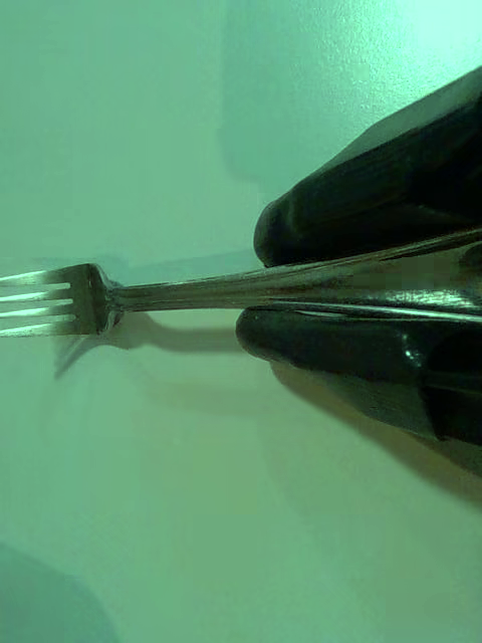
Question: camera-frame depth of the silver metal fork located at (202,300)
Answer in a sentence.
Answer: It's about 10.2 centimeters away.

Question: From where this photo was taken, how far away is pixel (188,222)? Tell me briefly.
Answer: 12.5 centimeters.

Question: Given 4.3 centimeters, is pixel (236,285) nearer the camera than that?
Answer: nope

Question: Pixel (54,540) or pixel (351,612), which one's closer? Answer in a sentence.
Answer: Pixel (351,612) is closer to the camera.

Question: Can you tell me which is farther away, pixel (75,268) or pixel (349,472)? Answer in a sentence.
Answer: I think pixel (75,268).

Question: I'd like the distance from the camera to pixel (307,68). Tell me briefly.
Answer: About 10.3 centimeters.

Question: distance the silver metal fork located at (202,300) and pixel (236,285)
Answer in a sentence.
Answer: The distance is about 1.2 centimeters.

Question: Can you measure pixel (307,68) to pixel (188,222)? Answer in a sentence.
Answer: I'd say 5.2 centimeters.

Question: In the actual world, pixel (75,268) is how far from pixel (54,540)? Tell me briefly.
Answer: Best guess: 10.9 centimeters.

